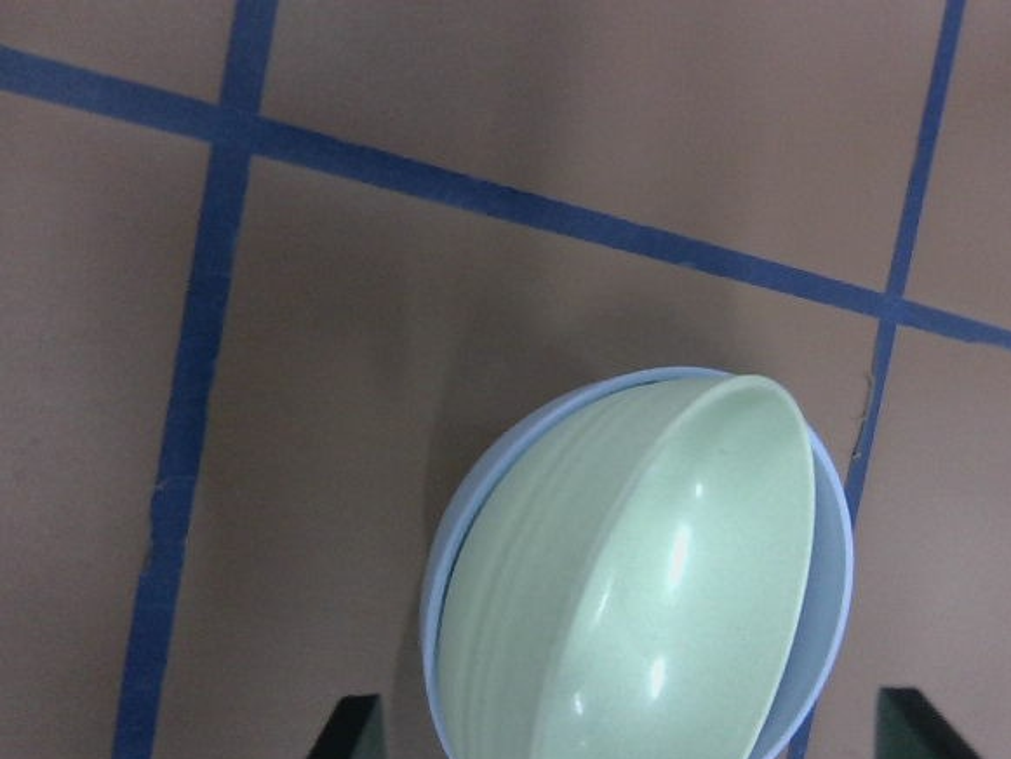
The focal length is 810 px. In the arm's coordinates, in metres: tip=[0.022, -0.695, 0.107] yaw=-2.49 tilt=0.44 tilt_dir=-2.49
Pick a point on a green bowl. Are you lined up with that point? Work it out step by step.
Green bowl: pixel (623, 596)
Going straight down, the gripper lands at: (461, 572)
Gap right in the picture: about 0.049 m
Gap up in the picture: about -0.011 m
Picture right, in the arm's axes = (cos(yaw), sin(yaw)) = (cos(-2.49), sin(-2.49)) = (-0.795, -0.606)
Picture up, in the arm's axes = (-sin(yaw), cos(yaw)) = (0.606, -0.795)
Move = gap right * picture right + gap up * picture up = 0.049 * (-0.795, -0.606) + (-0.011) * (0.606, -0.795) = (-0.046, -0.021) m
Target = tip + move = (0.022, -0.695) + (-0.046, -0.021) = (-0.024, -0.716) m
Distance to move = sqrt((-0.046)^2 + (-0.021)^2) = 0.051 m
Lined up (within 0.02 m)? 0.051 >= 0.02, so no
